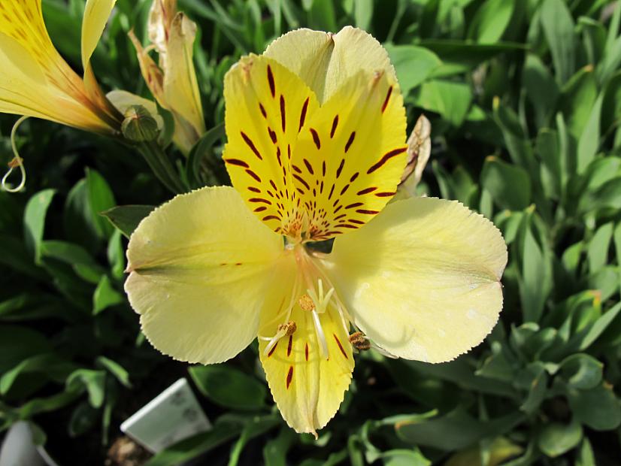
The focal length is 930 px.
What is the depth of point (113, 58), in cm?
29.2
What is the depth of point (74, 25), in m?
0.278
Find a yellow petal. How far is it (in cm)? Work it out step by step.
Location: (422, 277)
Opposite edges: (324, 264), (500, 286)
Apparent span = √((500 - 324)² + (286 - 264)²) = 177 px
Real span ≈ 3.3 cm
Distance from the camera = focal length × real span / apparent span = 930 × 3.3 / 177 = 17.3 cm
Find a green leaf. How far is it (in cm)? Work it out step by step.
Location: (455, 429)
Opposite edges: (399, 435), (522, 419)
Apparent span = √((522 - 399)² + (435 - 419)²) = 124 px
Real span ≈ 3.3 cm
Distance from the camera = focal length × real span / apparent span = 930 × 3.3 / 124 = 24.8 cm
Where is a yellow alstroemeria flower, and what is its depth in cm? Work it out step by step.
Location: (306, 198)
Opposite edges: (303, 430), (324, 33)
Apparent span = √((324 - 303)² + (430 - 33)²) = 398 px
Real span ≈ 7.2 cm
Distance from the camera = focal length × real span / apparent span = 930 × 7.2 / 398 = 16.8 cm
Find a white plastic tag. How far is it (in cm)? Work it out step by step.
Location: (167, 419)
Opposite edges: (129, 436), (198, 403)
Apparent span = √((198 - 129)² + (436 - 403)²) = 76 px
Real span ≈ 2.0 cm
Distance from the camera = focal length × real span / apparent span = 930 × 2.0 / 76 = 24.5 cm
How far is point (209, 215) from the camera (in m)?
0.164
